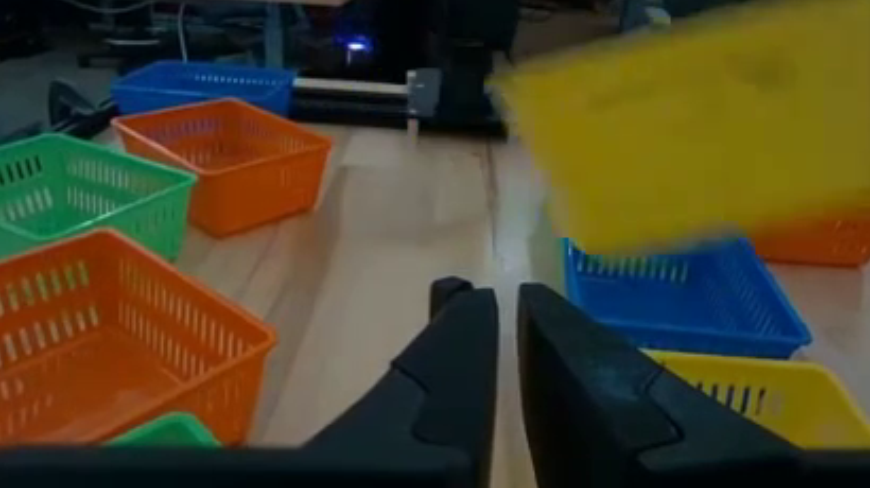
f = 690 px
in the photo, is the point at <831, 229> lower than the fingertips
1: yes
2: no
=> 2: no
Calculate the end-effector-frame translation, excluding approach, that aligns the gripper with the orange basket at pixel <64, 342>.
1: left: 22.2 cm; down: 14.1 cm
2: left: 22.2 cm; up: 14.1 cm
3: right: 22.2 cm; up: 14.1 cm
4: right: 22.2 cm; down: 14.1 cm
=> 1: left: 22.2 cm; down: 14.1 cm
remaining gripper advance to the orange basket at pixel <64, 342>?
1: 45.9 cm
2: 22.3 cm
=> 2: 22.3 cm
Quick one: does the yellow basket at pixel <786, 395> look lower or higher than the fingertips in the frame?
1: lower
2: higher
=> 1: lower
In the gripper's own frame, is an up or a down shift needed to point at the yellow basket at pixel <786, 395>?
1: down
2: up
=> 1: down
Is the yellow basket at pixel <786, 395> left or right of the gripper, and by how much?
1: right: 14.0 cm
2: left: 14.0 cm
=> 1: right: 14.0 cm
